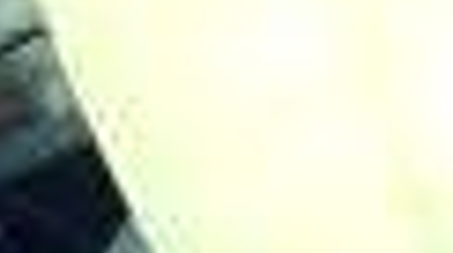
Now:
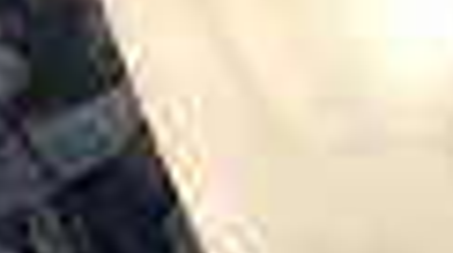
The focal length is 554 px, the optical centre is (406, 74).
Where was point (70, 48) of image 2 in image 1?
hidden
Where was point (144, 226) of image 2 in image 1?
out of view
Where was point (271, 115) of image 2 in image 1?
out of view
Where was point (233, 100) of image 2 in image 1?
out of view
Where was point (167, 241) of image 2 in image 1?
out of view
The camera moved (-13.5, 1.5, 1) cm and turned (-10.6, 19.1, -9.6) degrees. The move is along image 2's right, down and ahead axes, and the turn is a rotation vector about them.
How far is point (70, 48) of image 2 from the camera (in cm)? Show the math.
Same point in image 1: hidden, so can't triangulate
Estimated depth ≈ 104.4 cm
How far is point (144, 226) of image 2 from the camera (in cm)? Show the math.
Same point in image 1: out of view, so can't triangulate
Estimated depth ≈ 136.5 cm
